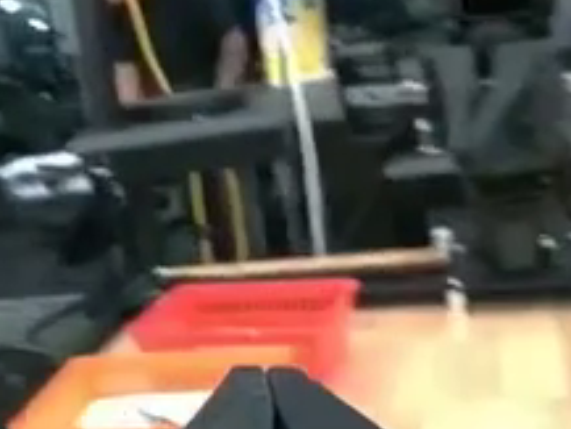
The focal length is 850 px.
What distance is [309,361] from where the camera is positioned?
0.586 metres

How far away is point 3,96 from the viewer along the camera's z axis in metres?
3.627

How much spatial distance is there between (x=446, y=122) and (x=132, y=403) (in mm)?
269

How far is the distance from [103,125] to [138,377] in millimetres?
723

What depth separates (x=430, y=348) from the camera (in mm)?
670

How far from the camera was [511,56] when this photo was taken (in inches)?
17.94

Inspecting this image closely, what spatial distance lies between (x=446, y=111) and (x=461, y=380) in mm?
227

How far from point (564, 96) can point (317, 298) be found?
0.936 ft

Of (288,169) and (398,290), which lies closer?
(398,290)

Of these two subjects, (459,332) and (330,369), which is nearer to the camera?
(330,369)

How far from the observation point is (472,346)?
666 millimetres

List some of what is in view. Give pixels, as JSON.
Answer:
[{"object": "person", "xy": [180, 11]}]

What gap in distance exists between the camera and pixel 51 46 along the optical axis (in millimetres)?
3599

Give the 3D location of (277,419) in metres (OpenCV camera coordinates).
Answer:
(-0.001, 0.021, 0.087)

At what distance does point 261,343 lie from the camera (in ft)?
1.949

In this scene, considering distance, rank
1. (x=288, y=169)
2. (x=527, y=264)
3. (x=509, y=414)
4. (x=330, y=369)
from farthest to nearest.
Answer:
(x=288, y=169) > (x=527, y=264) > (x=330, y=369) > (x=509, y=414)

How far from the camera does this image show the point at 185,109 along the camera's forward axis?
48.39 inches

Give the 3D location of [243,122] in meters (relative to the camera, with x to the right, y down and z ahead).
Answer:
(-0.060, -0.123, 1.154)
